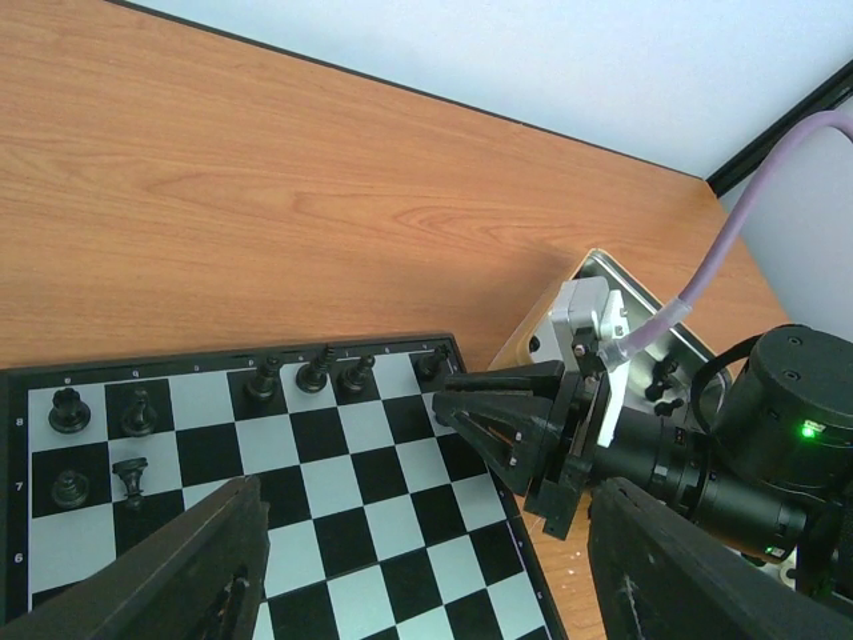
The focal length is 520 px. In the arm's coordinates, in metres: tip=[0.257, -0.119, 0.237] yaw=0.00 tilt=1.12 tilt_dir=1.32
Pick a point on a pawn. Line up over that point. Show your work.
Pawn: pixel (69, 414)
Spot straight below the gripper: (236, 622)
Offset right in the picture: about -0.098 m
Offset up in the picture: about 0.081 m
Picture right, in the arm's axes = (cos(yaw), sin(yaw)) = (cos(0.00), sin(0.00)) = (1.000, 0.000)
Picture up, in the arm's axes = (-sin(yaw), cos(yaw)) = (0.000, 1.000)
Move = offset right * picture right + offset up * picture up = -0.098 * (1.000, 0.000) + 0.081 * (0.000, 1.000) = (-0.098, 0.081) m
Goal = tip + move = (0.257, -0.119) + (-0.098, 0.081) = (0.159, -0.038) m
Length of the move = sqrt((-0.098)^2 + 0.081^2) = 0.127 m
Lined up before the move (within 0.02 m)? 0.127 >= 0.02, so no
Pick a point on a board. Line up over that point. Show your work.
Board: pixel (397, 539)
Spot straight below the gripper: (236, 622)
Offset right in the picture: about 0.083 m
Offset up in the picture: about 0.047 m
Picture right, in the arm's axes = (cos(yaw), sin(yaw)) = (cos(0.00), sin(0.00)) = (1.000, 0.000)
Picture up, in the arm's axes = (-sin(yaw), cos(yaw)) = (0.000, 1.000)
Move = offset right * picture right + offset up * picture up = 0.083 * (1.000, 0.000) + 0.047 * (0.000, 1.000) = (0.083, 0.047) m
Goal = tip + move = (0.257, -0.119) + (0.083, 0.047) = (0.340, -0.072) m
Length of the move = sqrt(0.083^2 + 0.047^2) = 0.095 m
Lined up before the move (within 0.02 m)? 0.095 >= 0.02, so no
